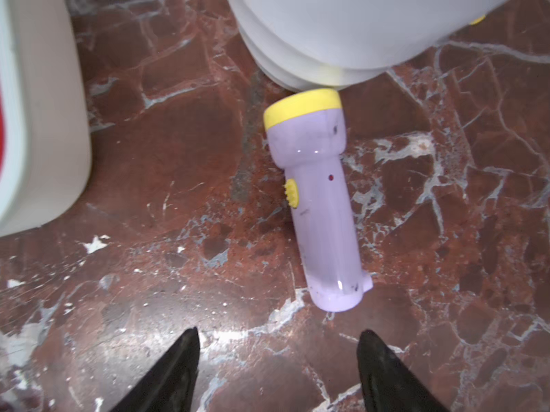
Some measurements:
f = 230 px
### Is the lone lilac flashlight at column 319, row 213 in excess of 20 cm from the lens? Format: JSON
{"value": false}

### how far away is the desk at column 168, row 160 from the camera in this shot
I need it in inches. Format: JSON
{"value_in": 6.0}

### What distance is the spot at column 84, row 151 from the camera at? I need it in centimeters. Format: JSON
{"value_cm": 12.9}

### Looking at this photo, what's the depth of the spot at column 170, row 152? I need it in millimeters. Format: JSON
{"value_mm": 152}

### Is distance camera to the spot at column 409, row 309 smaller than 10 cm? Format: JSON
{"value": false}

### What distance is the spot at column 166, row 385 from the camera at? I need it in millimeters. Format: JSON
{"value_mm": 67}

